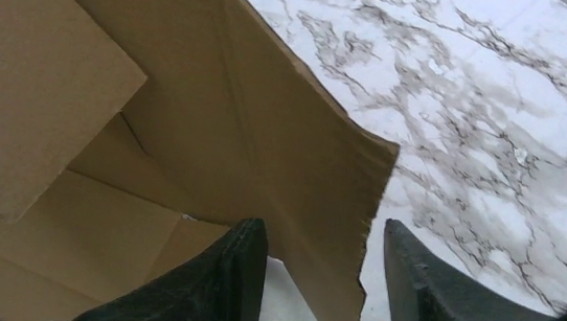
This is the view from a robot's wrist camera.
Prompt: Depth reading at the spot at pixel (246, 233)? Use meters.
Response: 0.127

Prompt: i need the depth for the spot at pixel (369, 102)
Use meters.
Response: 0.302

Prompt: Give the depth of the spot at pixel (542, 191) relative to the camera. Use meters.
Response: 0.258

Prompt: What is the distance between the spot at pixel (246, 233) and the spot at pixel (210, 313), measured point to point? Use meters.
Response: 0.040

